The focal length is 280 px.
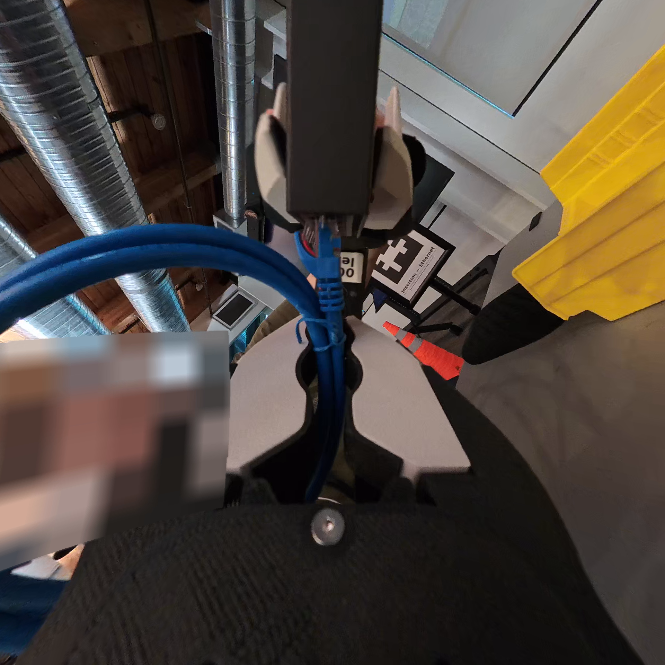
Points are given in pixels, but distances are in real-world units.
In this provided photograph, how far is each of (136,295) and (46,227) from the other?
830 mm

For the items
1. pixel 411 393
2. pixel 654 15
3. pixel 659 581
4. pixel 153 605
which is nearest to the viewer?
pixel 153 605

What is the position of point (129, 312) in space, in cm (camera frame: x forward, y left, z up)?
(374.9, 272.9, 26.8)

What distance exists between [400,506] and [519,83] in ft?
9.594

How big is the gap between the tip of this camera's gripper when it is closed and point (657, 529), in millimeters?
210

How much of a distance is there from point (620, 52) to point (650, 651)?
2.822m

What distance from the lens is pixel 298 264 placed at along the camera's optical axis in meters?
2.145

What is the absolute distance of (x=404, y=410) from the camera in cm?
7.8

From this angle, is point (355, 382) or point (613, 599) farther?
point (613, 599)

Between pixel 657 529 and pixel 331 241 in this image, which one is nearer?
pixel 331 241

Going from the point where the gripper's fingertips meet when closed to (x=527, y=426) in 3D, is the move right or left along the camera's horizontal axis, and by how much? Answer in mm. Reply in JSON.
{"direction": "right", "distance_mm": 190}

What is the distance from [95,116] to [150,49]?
4.263 feet

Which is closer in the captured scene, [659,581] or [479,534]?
[479,534]

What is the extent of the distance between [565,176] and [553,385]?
0.865 feet

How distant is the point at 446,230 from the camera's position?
2.771m

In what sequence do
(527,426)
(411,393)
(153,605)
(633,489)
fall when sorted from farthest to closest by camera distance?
(527,426), (633,489), (411,393), (153,605)

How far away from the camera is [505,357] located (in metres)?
0.373

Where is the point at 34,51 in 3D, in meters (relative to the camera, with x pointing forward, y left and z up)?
(1.229, 1.311, 1.238)

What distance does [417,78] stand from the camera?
7.262ft

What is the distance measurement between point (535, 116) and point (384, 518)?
9.589 ft

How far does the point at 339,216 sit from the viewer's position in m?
0.089

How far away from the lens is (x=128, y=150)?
8.480 feet

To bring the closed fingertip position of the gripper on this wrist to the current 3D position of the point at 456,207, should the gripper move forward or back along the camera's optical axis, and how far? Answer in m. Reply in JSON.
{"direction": "forward", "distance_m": 2.268}

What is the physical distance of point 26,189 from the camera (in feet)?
7.070

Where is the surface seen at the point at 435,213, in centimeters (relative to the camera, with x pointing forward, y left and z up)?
(269.2, -99.4, 115.1)

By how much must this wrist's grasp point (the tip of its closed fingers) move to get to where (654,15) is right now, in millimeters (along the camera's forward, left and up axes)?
(1364, -1743, 1711)

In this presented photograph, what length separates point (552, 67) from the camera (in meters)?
1.828
